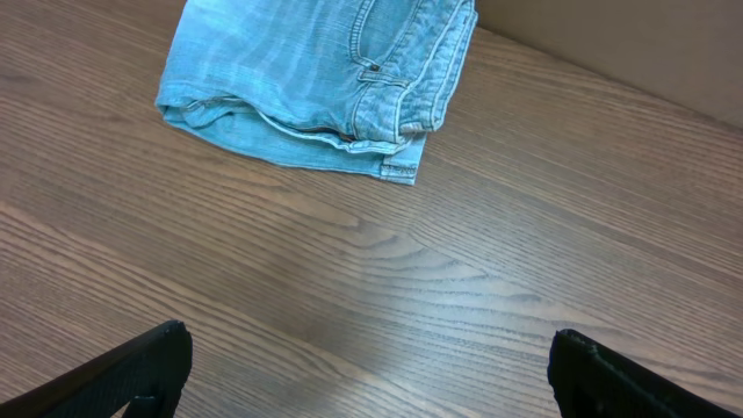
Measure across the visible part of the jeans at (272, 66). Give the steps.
True size ~ 25.5 cm
Edges: (170, 52), (451, 93)
Apparent size = sqrt((451 - 170)**2 + (93 - 52)**2) = 284 px
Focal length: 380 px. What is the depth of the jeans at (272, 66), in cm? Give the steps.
Distance = focal length * true size / apparent size = 380 * 25.5 / 284 = 34.1 cm
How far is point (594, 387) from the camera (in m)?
0.077
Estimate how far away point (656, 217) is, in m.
0.381
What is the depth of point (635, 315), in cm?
35.7
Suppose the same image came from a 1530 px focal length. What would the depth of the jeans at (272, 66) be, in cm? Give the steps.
Distance = focal length * true size / apparent size = 1530 * 25.5 / 284 = 137.4 cm
